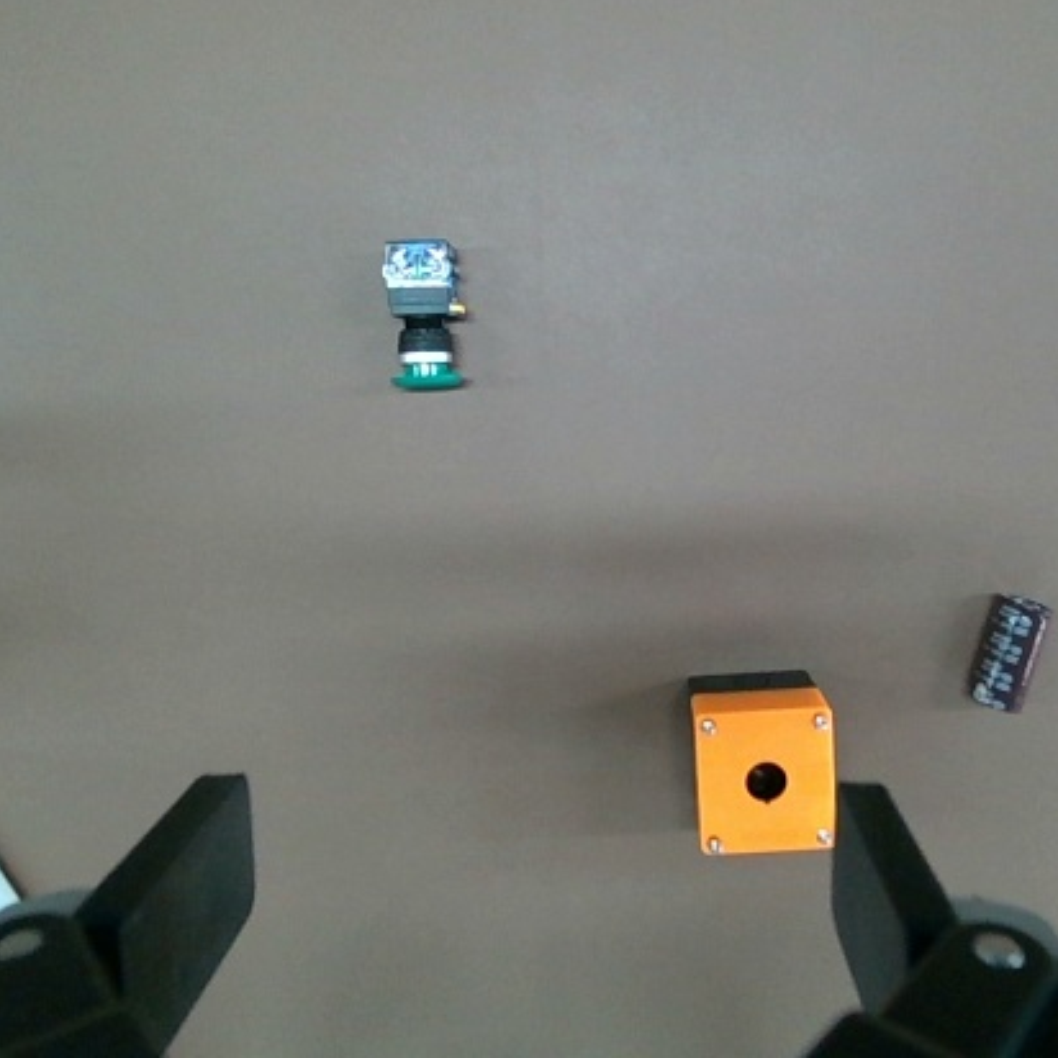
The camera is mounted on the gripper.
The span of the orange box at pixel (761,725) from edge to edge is 7.2 cm.
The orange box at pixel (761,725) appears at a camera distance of 52.0 cm.
